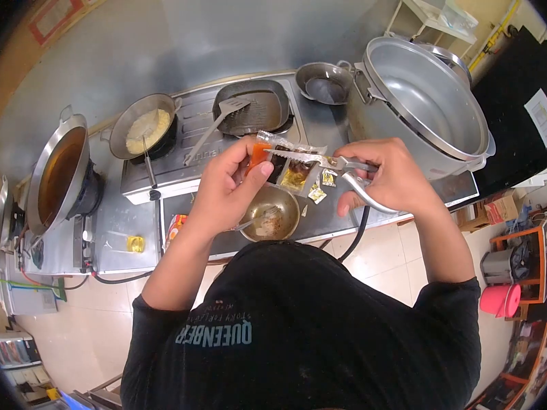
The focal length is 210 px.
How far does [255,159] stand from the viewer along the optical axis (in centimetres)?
22.9

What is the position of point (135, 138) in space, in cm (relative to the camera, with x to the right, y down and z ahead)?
(-50.1, -23.9, 61.4)

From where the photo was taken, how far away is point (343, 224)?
2.280ft

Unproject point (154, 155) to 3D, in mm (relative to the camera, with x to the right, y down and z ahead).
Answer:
(-429, -179, 657)

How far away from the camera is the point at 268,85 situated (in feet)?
2.152

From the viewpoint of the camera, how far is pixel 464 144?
1.551ft

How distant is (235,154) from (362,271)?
1707 millimetres

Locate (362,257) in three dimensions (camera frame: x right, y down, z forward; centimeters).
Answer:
(72.0, 42.6, 156.2)

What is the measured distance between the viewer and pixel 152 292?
28.2 centimetres

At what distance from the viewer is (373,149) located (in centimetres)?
21.6

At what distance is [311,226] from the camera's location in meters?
0.696

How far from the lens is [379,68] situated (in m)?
0.501

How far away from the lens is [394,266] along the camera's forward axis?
4.842ft

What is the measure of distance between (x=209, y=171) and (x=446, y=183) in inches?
38.71

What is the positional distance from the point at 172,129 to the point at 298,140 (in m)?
0.455
